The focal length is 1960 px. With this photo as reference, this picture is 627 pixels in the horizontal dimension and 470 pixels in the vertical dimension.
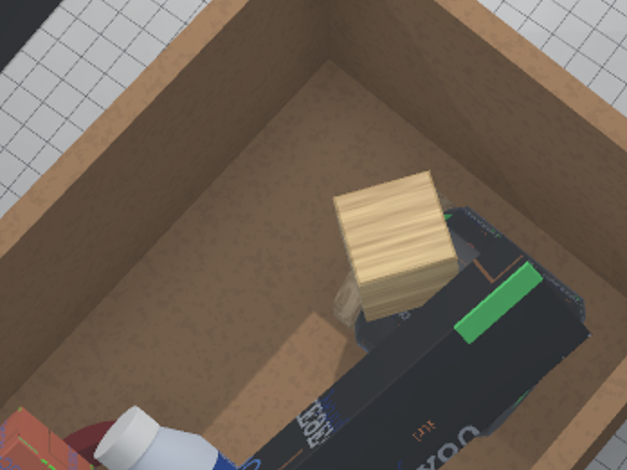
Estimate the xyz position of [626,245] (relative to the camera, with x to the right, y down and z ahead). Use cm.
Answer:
(15.4, 0.5, 96.7)

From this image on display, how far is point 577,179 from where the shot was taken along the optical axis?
0.944 metres

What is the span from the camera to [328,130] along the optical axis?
3.467 ft

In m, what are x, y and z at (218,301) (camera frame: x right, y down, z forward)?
(-0.049, 0.035, 1.028)

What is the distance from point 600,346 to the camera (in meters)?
1.019

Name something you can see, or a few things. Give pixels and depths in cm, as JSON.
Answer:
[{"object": "box", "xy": [386, 425], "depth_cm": 83.7}, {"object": "cube", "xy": [397, 244], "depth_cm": 89.4}]

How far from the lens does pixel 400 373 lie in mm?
831

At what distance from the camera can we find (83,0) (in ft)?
3.557

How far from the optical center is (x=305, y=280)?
3.383 ft

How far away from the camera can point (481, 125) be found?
38.57 inches

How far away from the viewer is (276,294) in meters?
1.029
